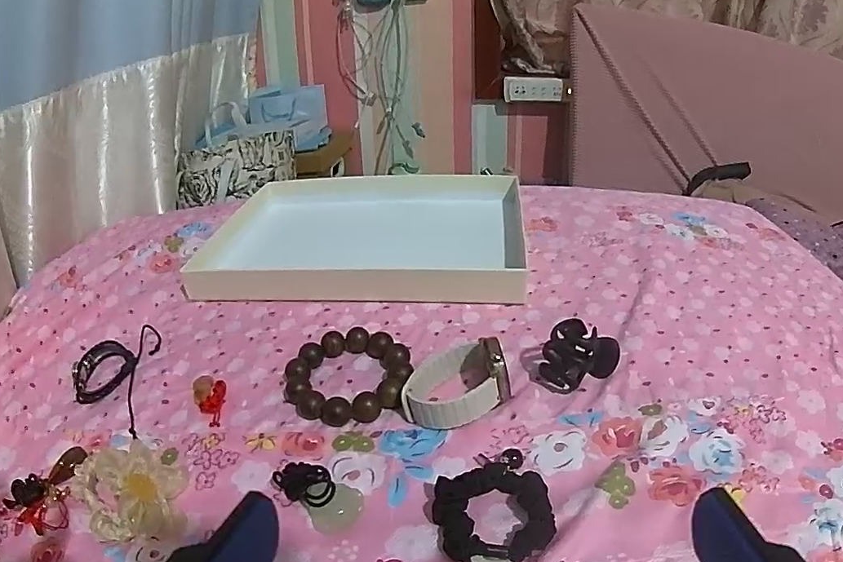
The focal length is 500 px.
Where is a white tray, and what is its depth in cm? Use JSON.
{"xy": [423, 237], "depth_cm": 53.6}
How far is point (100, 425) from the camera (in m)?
0.299
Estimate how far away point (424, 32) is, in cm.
105.1
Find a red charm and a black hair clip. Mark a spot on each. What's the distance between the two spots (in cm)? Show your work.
Red charm: at (210, 392), depth: about 33.4 cm
Black hair clip: at (573, 351), depth: about 33.8 cm
Offset across the image: about 26.5 cm
Depth offset = 33.8 - 33.4 = 0.4 cm
Total distance = sqrt(offset across the image^2 + depth offset^2) = sqrt(26.5^2 + 0.4^2) = 26.5 cm
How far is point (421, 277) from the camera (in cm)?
41.9
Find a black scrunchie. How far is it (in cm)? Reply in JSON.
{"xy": [460, 543], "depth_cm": 24.0}
